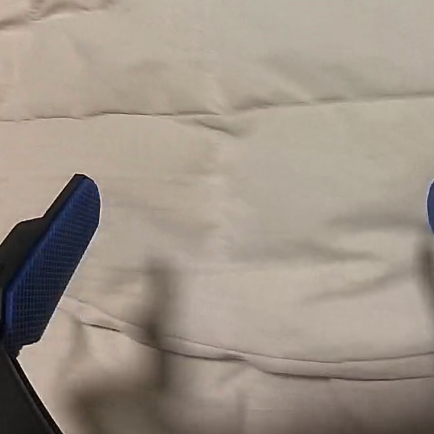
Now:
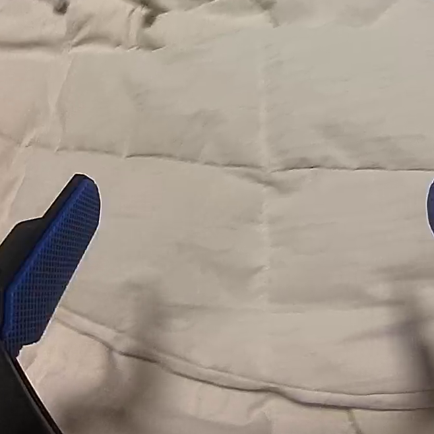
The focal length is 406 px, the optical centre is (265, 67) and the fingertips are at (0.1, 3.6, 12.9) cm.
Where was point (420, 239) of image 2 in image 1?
[390, 182]
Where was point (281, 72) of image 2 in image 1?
[233, 8]
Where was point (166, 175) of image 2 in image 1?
[117, 131]
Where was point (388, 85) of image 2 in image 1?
[351, 7]
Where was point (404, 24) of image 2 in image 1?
out of view
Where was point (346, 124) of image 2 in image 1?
[303, 56]
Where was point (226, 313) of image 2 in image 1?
[183, 274]
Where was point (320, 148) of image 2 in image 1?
[273, 84]
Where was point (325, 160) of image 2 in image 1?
[279, 97]
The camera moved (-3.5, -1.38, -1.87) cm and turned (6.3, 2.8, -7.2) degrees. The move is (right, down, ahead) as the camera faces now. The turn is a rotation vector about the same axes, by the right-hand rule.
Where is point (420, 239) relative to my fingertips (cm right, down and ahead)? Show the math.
In image 1: (390, 182)
Lens distortion: too large to triangulate
Depth ≈ 16.1 cm
Right of the camera ≈ 7.0 cm
Down from the camera ≈ 7.7 cm
From the fingertips = (right, down, depth) − fingertips = (7.0, 7.7, 16.1) − (0.1, 3.6, 12.9) = (6.9, 4.1, 3.2) cm
If I closed now, would that point be between the fingertips? no
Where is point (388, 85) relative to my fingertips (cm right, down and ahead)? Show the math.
In image 1: (351, 7)
Lens distortion: small
Corrected for the turn = (351, 7) rotated by (-6.3, -2.8, 7.2) degrees = (334, 62)
Disparity in x = 334 − 388 = -54 px
Pixels from centre = 334 − 265 = 69 px
Depth = (focal length × move right − pixels from centre × move ahead) / disparity = (406 × (-3.5) − 69 × (-1.87)) / (-54) = (-1421 − (-129.03)) / (-54) = -1291.97 / (-54) = 23.9 cm
Right of the camera ≈ 7.5 cm
Down from the camera ≈ 1.1 cm
From the fingertips = (right, down, depth) − fingertips = (7.5, 1.1, 23.9) − (0.1, 3.6, 12.9) = (7.4, -2.5, 11.0) cm
If I closed now, would that point be between the fingertips? no
